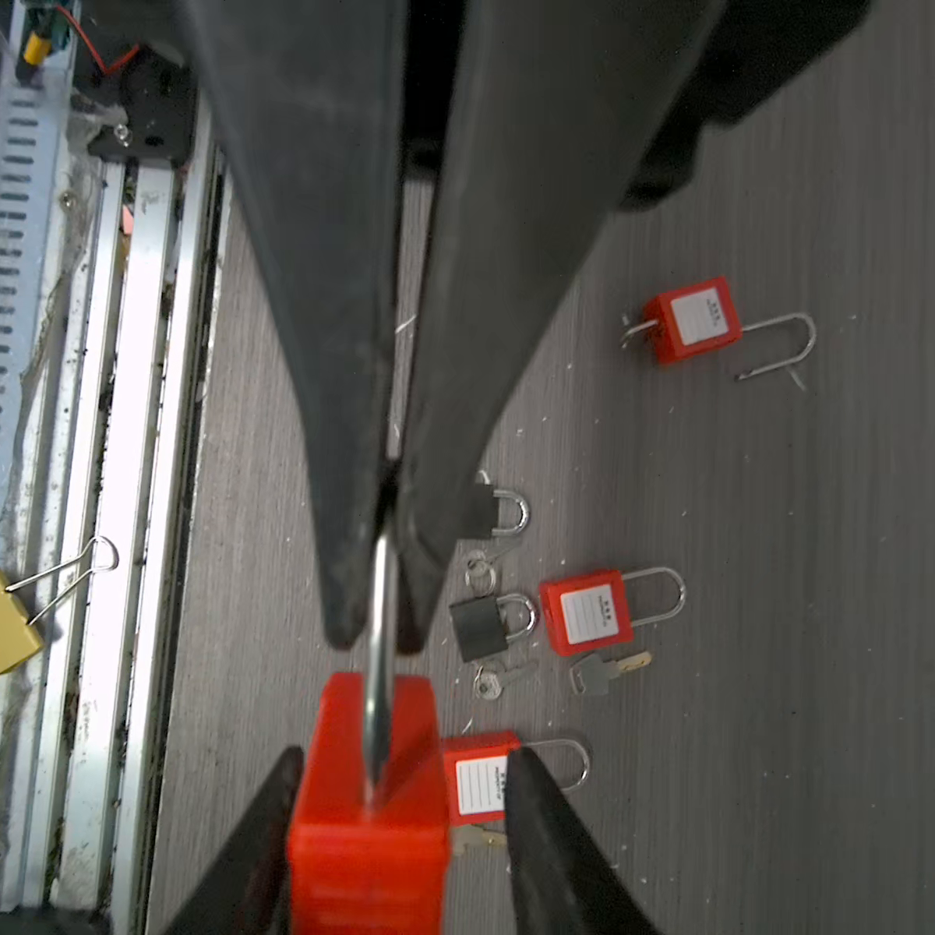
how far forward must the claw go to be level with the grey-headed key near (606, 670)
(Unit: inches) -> 6.8 inches
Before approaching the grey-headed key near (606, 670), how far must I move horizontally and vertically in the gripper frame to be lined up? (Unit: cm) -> Right by 12.3 centimeters and down by 16.0 centimeters
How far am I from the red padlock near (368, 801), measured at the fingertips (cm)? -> 2.4 centimeters
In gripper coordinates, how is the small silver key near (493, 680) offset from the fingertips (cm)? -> Right by 5.3 centimeters, down by 16.1 centimeters and forward by 16.8 centimeters
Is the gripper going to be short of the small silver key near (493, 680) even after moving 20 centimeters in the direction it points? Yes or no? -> No
